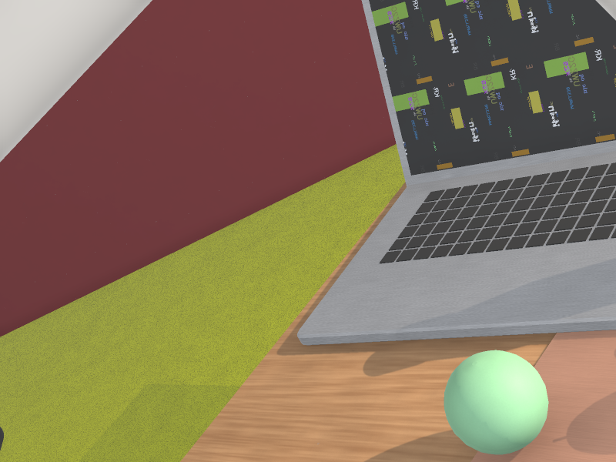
The camera is separated from the laptop at <488, 175> by 105.8 cm.
In this image, the depth of the ball at <496, 402> is roughly 69.8 cm.
The estimated depth of point <98, 281> from the camera is 374.1 cm.
The distance between the lens and point <241, 432> is 92.3 cm.
Measured from the camera, point <294, 200> is 356.0 cm away.
In terms of distance to the camera, between point <149, 439> and point <286, 388> the larger belongs to point <149, 439>.
